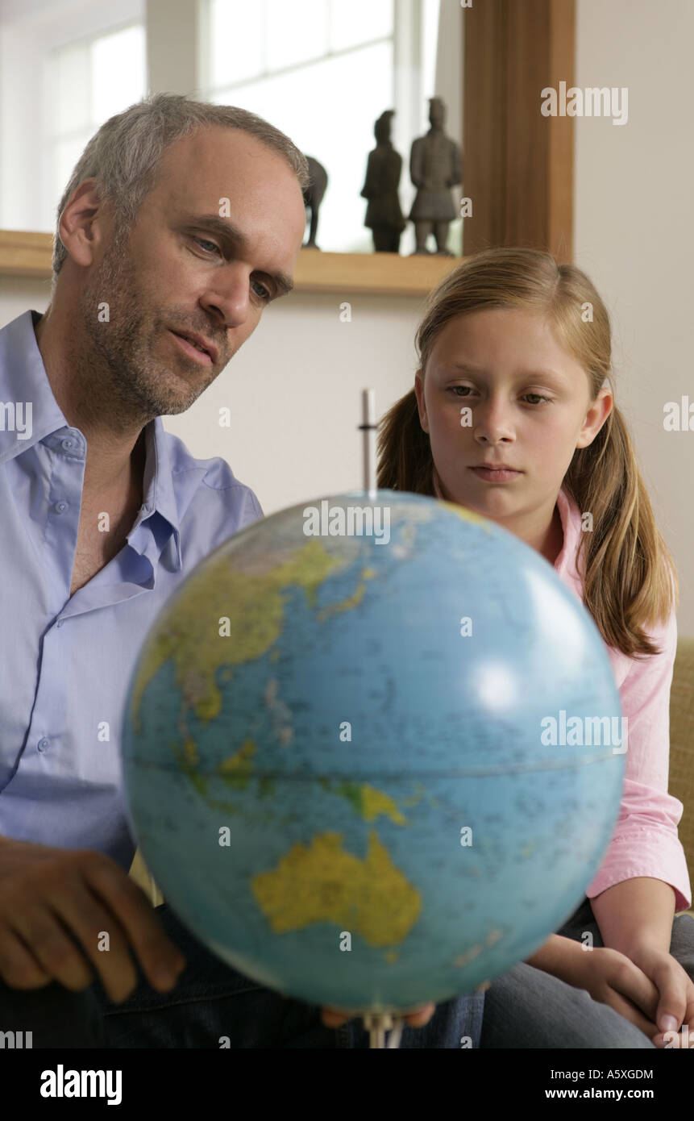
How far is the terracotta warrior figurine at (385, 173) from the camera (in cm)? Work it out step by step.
Edges: (383, 112), (391, 253)
True size ≈ 31.0 cm
Size in pixels = √((391 − 383)² + (253 − 112)²) = 141 px
Focal length ≈ 1140 px
Distance from the camera = focal length × true size / size in pixels = 1140 × 31.0 / 141 = 250.6 cm
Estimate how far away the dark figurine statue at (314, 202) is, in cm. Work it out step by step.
Edges: (316, 159), (312, 248)
True size ≈ 18.7 cm
Size in pixels = √((316 − 312)² + (248 − 159)²) = 89 px
Distance from the camera = focal length × true size / size in pixels = 1140 × 18.7 / 89 = 239.5 cm
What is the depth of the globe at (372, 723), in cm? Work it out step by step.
Edges: (378, 492), (378, 1013)
True size ≈ 28.0 cm
Size in pixels = 1013 − 492 = 521 px
Distance from the camera = focal length × true size / size in pixels = 1140 × 28.0 / 521 = 61.3 cm
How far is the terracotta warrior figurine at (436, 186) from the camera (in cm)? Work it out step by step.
Edges: (437, 97), (437, 253)
True size ≈ 33.9 cm
Size in pixels = 253 − 97 = 156 px
Distance from the camera = focal length × true size / size in pixels = 1140 × 33.9 / 156 = 247.7 cm
